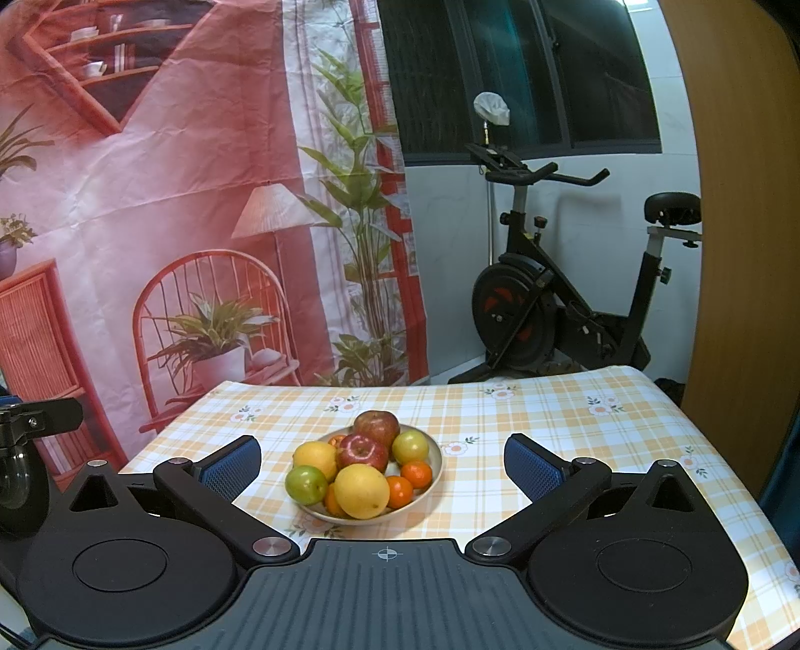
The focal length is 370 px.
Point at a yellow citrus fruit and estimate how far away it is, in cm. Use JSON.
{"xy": [359, 488], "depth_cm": 35.9}
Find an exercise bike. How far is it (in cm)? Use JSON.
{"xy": [529, 312], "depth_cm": 141.0}
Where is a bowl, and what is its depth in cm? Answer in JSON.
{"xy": [434, 454], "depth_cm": 46.5}
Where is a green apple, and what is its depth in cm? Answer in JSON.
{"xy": [306, 486], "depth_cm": 38.1}
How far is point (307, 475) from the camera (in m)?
0.389
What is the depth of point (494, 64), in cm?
154.6
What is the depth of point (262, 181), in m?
0.831
